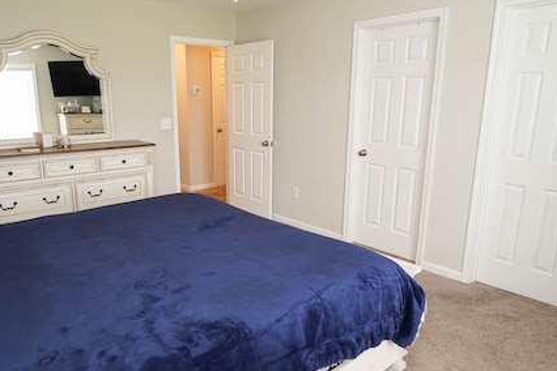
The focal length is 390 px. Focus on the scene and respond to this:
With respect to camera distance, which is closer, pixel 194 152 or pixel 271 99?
pixel 271 99

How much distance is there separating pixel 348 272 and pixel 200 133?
4.54 meters

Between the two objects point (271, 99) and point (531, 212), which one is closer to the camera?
point (531, 212)

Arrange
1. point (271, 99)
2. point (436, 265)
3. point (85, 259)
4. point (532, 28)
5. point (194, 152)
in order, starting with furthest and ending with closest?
point (194, 152) > point (271, 99) > point (436, 265) > point (532, 28) > point (85, 259)

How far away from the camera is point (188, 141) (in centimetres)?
576

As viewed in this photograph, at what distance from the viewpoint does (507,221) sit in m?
3.00

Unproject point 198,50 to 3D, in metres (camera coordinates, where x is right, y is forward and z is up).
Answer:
(-1.18, 5.60, 1.95)

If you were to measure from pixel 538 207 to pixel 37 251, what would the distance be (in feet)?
10.3

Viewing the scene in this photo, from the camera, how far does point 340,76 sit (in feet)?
12.2

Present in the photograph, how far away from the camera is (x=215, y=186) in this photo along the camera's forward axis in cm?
621

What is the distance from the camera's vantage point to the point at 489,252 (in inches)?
123

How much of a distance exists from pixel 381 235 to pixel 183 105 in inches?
137

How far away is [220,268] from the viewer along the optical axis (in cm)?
171

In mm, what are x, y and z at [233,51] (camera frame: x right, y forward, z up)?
(-539, 4535, 1554)

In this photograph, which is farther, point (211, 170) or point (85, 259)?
point (211, 170)

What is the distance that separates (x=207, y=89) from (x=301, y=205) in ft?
8.58

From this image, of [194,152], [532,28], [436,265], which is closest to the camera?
[532,28]

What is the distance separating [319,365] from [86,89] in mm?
3330

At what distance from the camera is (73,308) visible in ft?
4.41

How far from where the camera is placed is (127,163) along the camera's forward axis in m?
3.63

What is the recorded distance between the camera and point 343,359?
1601 millimetres

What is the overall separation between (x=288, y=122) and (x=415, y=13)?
1.60 m

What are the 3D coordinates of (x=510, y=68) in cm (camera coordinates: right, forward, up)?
(158, 284, 80)
